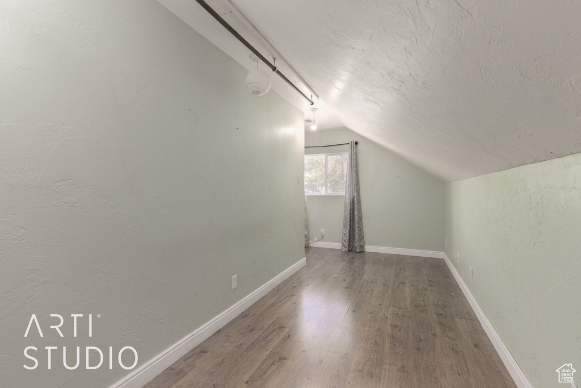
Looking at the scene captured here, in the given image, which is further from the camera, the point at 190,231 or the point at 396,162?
the point at 396,162

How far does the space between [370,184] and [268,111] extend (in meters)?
2.71

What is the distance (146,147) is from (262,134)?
4.66 feet

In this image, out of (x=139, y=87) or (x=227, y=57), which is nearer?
(x=139, y=87)

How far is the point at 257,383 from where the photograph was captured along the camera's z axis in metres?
1.55

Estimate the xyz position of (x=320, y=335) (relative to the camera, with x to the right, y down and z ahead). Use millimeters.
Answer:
(238, 1108, 2076)

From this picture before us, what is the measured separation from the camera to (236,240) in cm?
240

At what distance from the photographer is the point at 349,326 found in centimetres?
221

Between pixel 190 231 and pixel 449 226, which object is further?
pixel 449 226

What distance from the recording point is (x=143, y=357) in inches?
61.1

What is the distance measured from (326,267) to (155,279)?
8.86 feet

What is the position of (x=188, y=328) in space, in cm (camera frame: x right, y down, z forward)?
(-72, 95, 187)

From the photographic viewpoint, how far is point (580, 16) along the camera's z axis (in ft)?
1.64

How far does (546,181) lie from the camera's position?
121 centimetres

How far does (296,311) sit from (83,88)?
228cm

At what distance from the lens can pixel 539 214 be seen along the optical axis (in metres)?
1.28

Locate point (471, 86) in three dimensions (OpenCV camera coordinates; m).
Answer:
(0.64, -0.38, 0.94)

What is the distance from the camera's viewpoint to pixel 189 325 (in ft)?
6.17

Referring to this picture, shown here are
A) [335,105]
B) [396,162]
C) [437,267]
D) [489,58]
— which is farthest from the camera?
[396,162]

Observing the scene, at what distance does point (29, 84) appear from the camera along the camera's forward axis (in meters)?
1.10

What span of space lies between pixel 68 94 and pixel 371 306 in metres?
2.75

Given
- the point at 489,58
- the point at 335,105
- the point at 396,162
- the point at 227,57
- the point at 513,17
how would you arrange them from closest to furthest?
the point at 513,17 → the point at 489,58 → the point at 227,57 → the point at 335,105 → the point at 396,162

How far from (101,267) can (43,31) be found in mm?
1102
